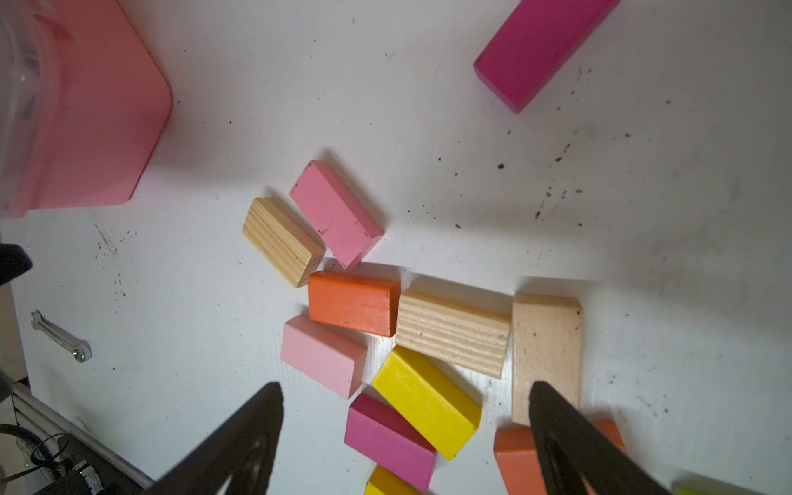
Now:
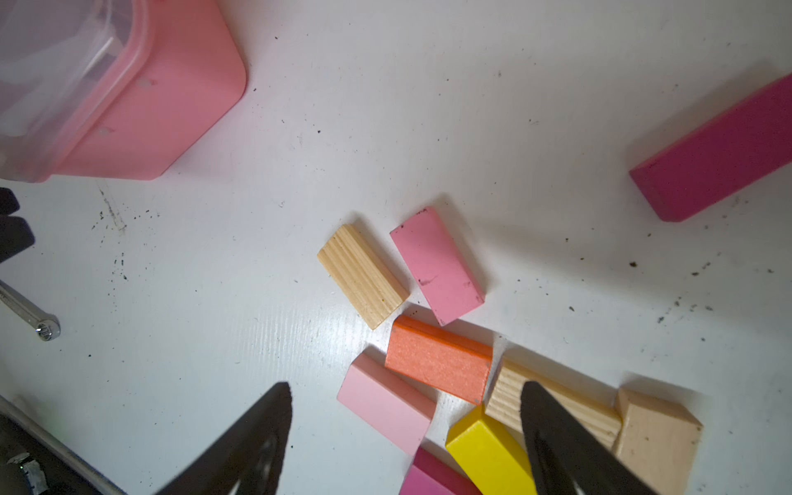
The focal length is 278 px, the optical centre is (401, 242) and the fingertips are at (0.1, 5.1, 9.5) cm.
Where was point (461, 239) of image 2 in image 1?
[354, 186]
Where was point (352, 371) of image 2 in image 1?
[288, 330]
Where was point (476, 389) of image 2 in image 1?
[383, 322]
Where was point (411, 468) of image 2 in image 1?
[350, 411]
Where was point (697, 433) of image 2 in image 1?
[578, 318]
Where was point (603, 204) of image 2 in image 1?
[463, 115]
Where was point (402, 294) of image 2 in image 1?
[314, 250]
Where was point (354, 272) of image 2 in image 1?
[271, 239]
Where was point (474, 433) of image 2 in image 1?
[391, 365]
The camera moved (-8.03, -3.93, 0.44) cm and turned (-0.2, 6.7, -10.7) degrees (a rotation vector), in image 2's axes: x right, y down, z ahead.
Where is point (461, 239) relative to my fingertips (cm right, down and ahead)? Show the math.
In image 1: (354, 186)
Lens distortion: small
Without the rotation = (354, 186) rotated by (0.2, -6.7, 10.7) degrees = (332, 173)
Parallax in x = 332 - 461 = -129 px
Pixels from centre = 332 - 401 = -69 px
Depth = (focal length * move right - pixels from centre * move ahead) / parallax = (278 * (-8.03) - (-69) * 0.44) / (-129) = (-2232.34 - (-30.36)) / (-129) = -2201.98 / (-129) = 17.1 cm
Right of the camera = (x - centre x) * depth / focal length = (461 - 401) * 17.1 / 278 = 3.7 cm
Down from the camera = (y - centre y) * depth / focal length = (239 - 242) * 17.1 / 278 = -0.2 cm
Offset = (right, down, depth) - fingertips = (3.7, -0.2, 17.1) - (0.1, 5.1, 9.5) = (3.6, -5.3, 7.6) cm
Between the fingers? no
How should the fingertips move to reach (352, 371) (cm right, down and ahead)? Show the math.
In image 1: (288, 330)
Lens distortion: small
Without the rotation = (288, 330) rotated by (0.2, -6.7, 10.7) degrees = (233, 307)
Parallax in x = 233 - 352 = -119 px
Pixels from centre = 233 - 401 = -168 px
Depth = (focal length * move right - pixels from centre * move ahead) / parallax = (278 * (-8.03) - (-168) * 0.44) / (-119) = (-2232.34 - (-73.92)) / (-119) = -2158.42 / (-119) = 18.1 cm
Right of the camera: about -3.2 cm
Down from the camera: about 7.9 cm
Offset = (right, down, depth) - fingertips = (-3.2, 7.9, 18.1) - (0.1, 5.1, 9.5) = (-3.3, 2.8, 8.6) cm
Between the fingers? no
